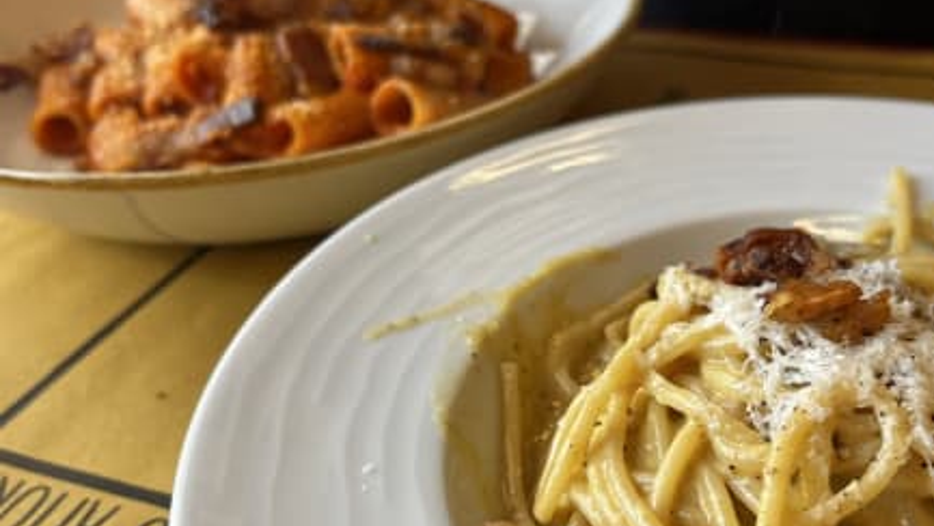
- depth at pixel (244, 184) (inches): 17.4
- depth at the crispy pork piece at pixel (771, 257) (inches): 16.2
- depth at pixel (154, 333) (inches): 17.6
- depth at pixel (548, 145) (inches): 18.6
- depth at pixel (354, 242) (inches): 17.1
- pixel (548, 145) ↔ the crispy pork piece at pixel (771, 257) distance (inches): 3.4
- distance between pixel (154, 333) and pixel (244, 184) (inches): 1.8
